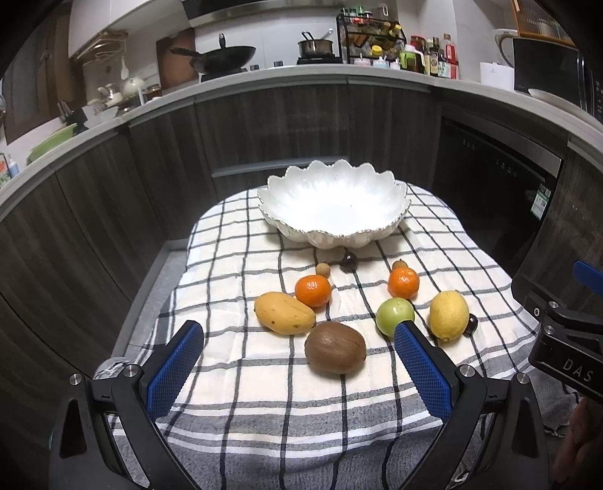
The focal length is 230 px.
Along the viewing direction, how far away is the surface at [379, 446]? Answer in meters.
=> 0.164 m.
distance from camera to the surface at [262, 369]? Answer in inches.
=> 9.5 in.
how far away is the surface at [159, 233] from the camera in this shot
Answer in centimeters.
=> 108.8 cm.
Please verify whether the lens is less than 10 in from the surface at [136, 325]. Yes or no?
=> No.
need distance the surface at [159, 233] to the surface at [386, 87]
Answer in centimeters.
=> 128.0 cm.
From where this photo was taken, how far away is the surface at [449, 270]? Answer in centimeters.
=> 32.7 cm.
